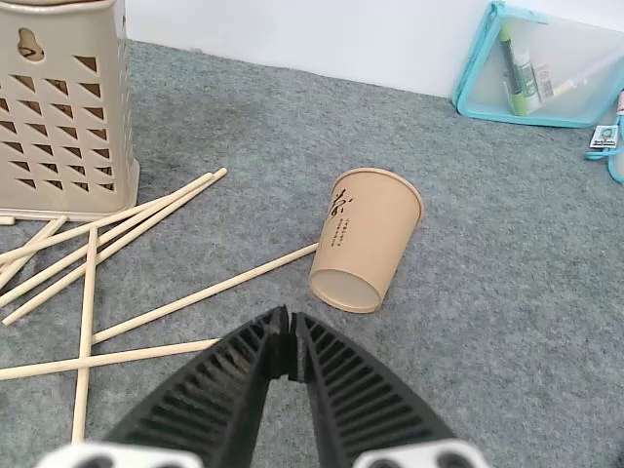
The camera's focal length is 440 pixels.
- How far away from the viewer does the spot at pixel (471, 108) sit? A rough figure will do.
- That's 57 cm.
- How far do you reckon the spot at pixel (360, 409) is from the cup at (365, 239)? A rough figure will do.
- Estimated: 22 cm.
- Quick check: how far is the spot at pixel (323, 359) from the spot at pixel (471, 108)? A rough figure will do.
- It's about 54 cm.
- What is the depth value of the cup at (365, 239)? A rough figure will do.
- Around 30 cm.
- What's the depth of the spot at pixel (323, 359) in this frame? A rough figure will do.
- I'd estimate 11 cm.
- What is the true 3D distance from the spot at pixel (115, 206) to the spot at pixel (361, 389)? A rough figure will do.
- It's about 28 cm.
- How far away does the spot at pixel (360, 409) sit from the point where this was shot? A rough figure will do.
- The depth is 9 cm.
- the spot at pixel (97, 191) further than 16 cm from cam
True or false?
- True
